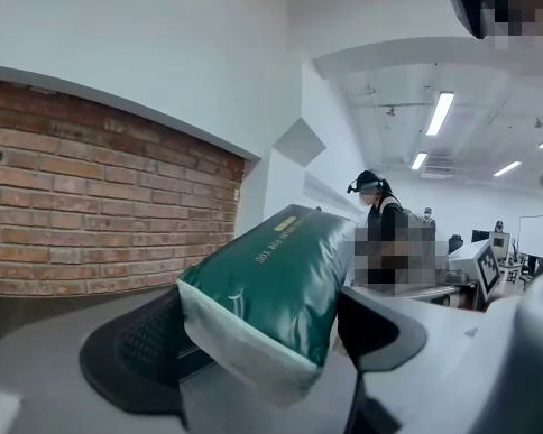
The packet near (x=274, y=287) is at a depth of 93 mm.
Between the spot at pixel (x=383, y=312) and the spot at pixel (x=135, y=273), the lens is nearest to the spot at pixel (x=383, y=312).
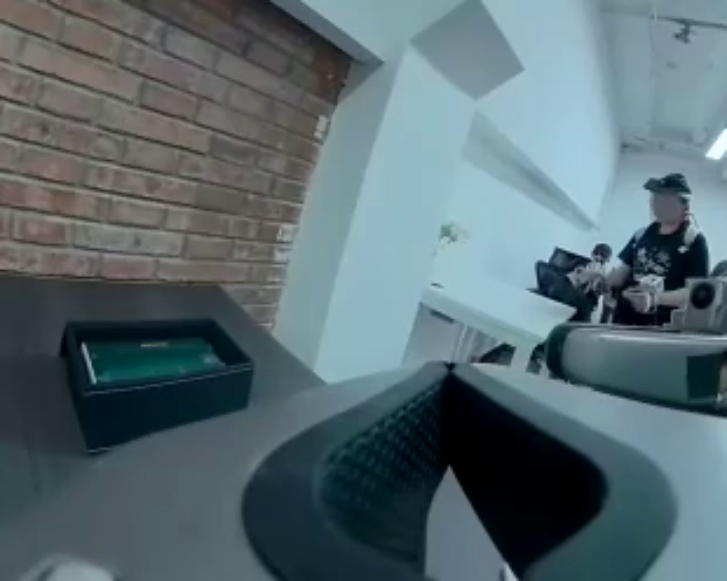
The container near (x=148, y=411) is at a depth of 377 mm.
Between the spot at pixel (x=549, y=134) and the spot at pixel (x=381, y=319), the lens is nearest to the spot at pixel (x=381, y=319).
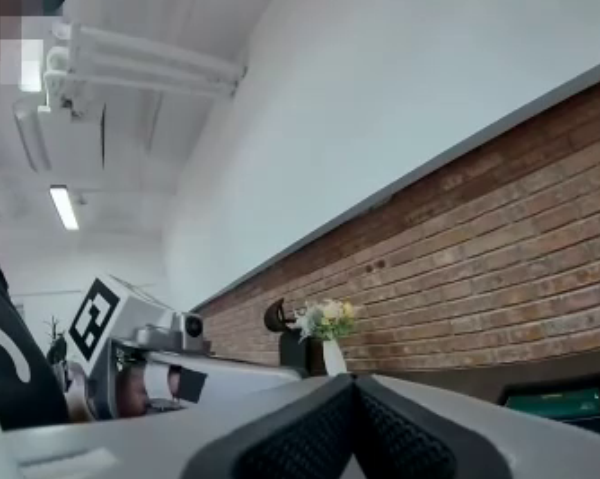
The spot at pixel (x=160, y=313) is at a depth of 209 mm.
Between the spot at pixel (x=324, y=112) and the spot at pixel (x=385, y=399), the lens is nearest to the spot at pixel (x=385, y=399).
